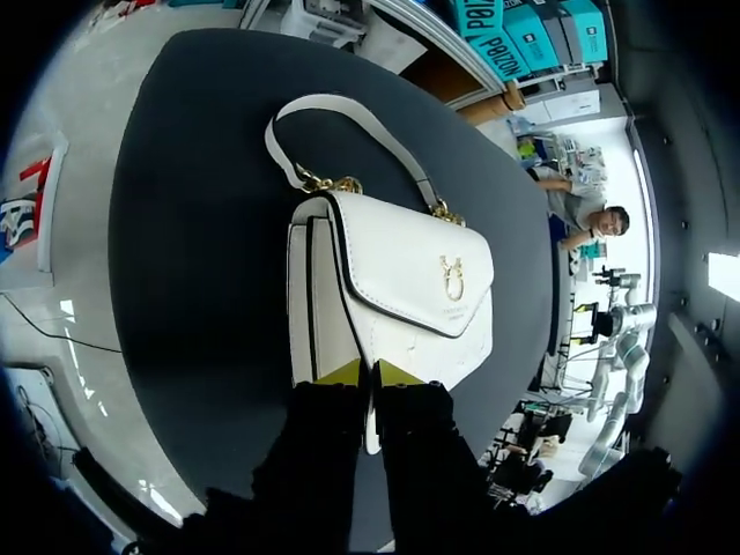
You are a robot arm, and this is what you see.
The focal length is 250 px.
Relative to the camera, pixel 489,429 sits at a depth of 409 mm.
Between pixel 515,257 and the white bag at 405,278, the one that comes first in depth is the white bag at 405,278.
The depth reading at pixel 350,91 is 185 mm.
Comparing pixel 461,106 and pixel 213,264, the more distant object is pixel 461,106.
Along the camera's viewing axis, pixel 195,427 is 105 mm out.
